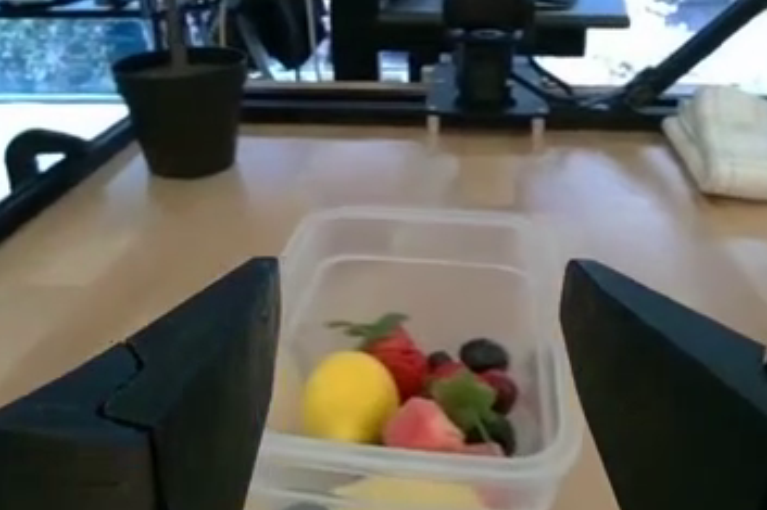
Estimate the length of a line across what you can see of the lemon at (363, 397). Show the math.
True size ≈ 4.0 cm
Endpoints: (303, 397), (396, 397)
Apparent size = 396 - 303 = 93 px
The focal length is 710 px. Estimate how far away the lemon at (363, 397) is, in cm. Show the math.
Depth = focal length · true size / apparent size = 710 · 4.0 / 93 = 30.5 cm
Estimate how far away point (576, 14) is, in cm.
91.2
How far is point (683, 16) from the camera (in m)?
2.939
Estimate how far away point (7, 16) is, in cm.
166.3
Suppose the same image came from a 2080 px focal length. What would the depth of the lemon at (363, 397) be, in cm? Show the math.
Depth = focal length · true size / apparent size = 2080 · 4.0 / 93 = 89.5 cm
